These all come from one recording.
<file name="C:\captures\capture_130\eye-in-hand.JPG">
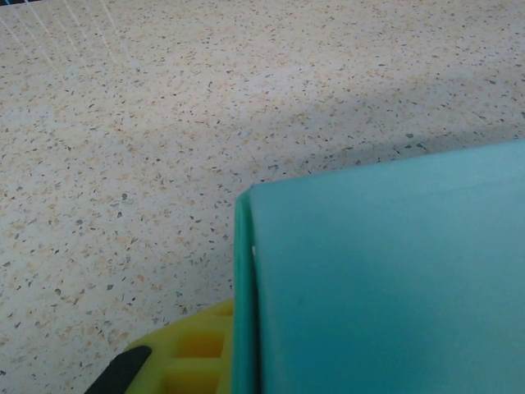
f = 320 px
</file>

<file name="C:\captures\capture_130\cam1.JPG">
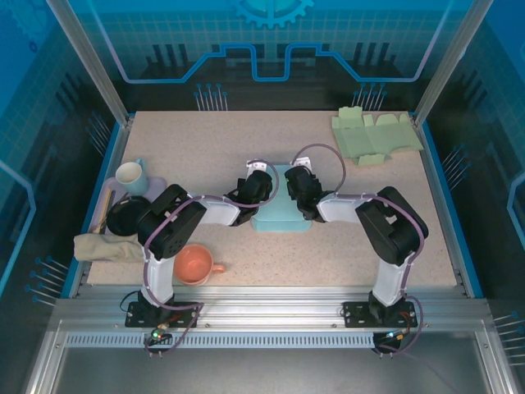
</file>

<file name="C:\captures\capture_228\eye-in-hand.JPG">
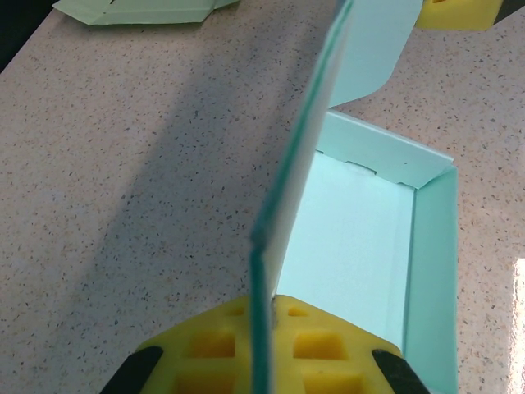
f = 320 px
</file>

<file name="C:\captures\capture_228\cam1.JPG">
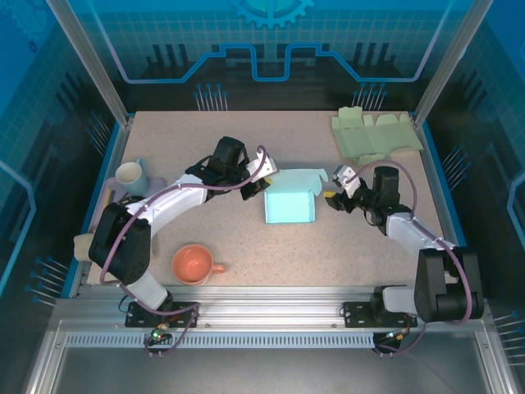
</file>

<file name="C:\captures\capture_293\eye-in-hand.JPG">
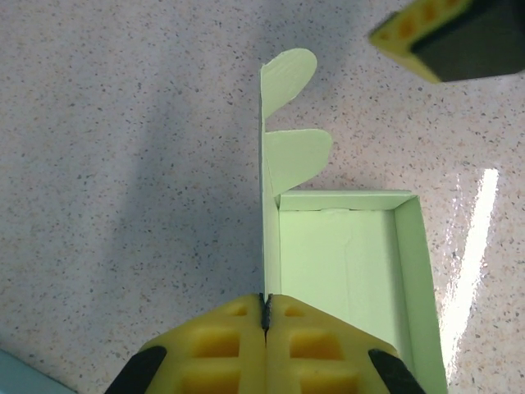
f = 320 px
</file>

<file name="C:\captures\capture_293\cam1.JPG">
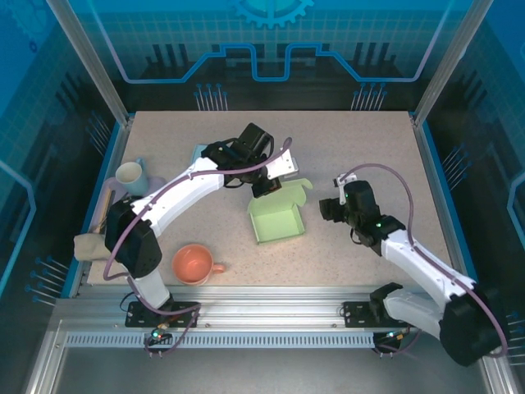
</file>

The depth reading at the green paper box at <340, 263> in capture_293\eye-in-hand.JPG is 10.6 inches.
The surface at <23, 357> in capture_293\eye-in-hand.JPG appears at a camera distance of 11.5 inches.
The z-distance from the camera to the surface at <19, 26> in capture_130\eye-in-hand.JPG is 11.8 inches.
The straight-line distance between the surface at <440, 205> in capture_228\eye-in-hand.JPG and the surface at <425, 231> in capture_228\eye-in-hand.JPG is 0.8 inches.
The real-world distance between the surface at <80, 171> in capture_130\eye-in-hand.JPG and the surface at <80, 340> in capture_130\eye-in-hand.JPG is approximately 4.0 inches.
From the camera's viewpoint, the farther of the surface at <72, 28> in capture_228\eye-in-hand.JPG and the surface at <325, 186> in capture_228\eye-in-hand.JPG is the surface at <72, 28> in capture_228\eye-in-hand.JPG.
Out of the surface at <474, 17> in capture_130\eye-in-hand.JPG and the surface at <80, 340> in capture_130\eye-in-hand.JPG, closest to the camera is the surface at <80, 340> in capture_130\eye-in-hand.JPG.
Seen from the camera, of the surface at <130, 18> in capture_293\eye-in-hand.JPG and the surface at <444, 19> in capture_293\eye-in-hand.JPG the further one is the surface at <130, 18> in capture_293\eye-in-hand.JPG.
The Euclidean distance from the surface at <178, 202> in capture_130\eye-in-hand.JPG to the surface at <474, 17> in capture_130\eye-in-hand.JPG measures 10.6 inches.
